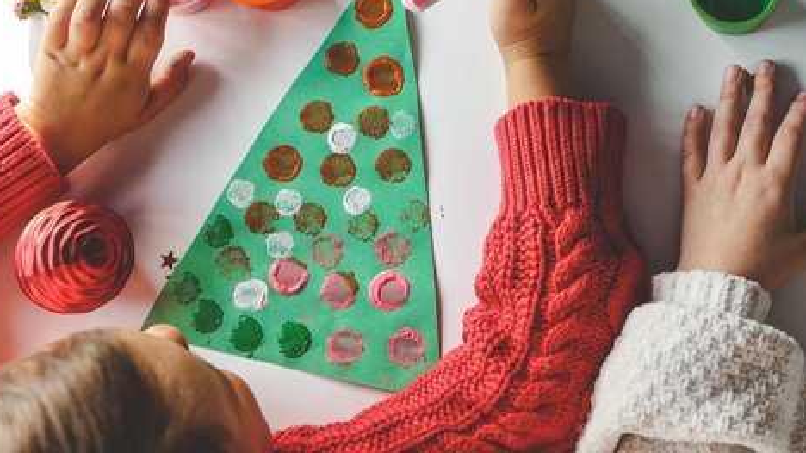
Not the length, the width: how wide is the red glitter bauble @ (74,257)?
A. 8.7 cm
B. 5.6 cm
B.
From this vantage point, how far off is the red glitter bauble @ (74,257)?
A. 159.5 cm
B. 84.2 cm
B.
